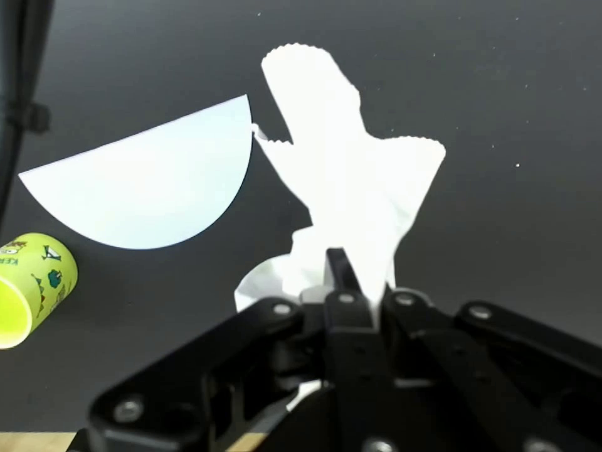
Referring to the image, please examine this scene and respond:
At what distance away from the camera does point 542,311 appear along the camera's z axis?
0.514 meters

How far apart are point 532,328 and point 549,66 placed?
38.1 cm

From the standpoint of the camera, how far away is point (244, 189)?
0.470 meters

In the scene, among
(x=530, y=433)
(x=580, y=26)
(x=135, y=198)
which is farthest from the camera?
(x=135, y=198)

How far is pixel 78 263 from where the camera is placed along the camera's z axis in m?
0.507

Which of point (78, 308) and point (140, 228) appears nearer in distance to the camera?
point (140, 228)

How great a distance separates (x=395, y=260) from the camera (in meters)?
0.497

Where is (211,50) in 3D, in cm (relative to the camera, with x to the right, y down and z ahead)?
(-8.4, -16.3, 42.2)

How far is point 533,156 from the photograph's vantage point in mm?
452

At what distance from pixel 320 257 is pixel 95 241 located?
0.398m

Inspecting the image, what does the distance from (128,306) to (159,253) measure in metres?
0.083

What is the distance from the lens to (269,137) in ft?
1.477

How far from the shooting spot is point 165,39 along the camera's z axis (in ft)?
1.378

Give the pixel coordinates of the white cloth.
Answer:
(340, 150)

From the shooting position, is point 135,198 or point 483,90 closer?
point 483,90

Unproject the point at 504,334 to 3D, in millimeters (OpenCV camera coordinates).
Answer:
(49, 26, 115)

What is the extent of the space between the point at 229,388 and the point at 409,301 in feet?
0.186

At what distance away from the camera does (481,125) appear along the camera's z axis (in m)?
0.442
